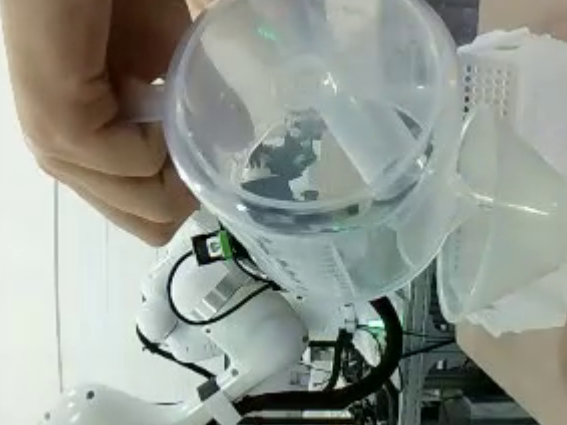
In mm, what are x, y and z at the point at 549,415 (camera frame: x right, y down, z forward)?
(266, 202, 673)

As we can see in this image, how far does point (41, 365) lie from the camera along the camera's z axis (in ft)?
12.694

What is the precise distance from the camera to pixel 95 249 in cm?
381.0

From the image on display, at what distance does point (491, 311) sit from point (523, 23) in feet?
1.159

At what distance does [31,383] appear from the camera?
3.872 metres

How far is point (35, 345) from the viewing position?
3848 millimetres

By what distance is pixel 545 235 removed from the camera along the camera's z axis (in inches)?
12.17

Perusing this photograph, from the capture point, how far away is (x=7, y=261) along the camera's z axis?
3.752m

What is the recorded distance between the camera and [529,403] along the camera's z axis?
2.375ft

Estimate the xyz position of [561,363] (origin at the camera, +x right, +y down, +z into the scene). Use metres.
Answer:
(0.271, 0.145, 0.662)

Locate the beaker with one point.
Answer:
[315, 119]

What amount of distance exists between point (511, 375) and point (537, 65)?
0.367m

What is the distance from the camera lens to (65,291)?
382.9 centimetres
